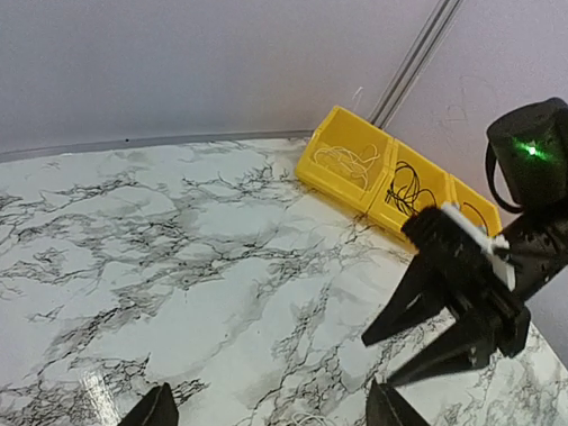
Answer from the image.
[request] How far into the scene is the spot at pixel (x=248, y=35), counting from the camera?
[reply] 48.1 cm
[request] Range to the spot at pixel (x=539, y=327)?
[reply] 60.1 cm
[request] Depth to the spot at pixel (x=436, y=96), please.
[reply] 71.5 cm
